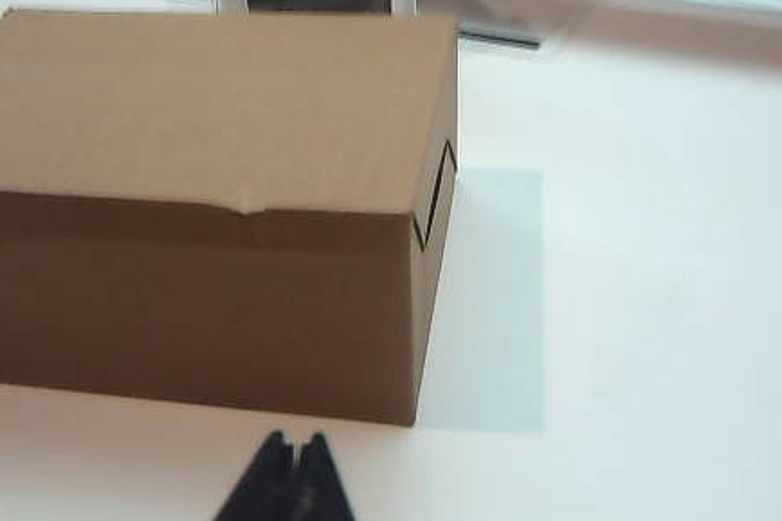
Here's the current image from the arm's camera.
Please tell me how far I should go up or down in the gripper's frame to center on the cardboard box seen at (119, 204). Go 7.2 cm down.
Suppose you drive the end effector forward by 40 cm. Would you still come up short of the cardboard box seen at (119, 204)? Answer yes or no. no
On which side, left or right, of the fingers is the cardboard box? Left, I think.
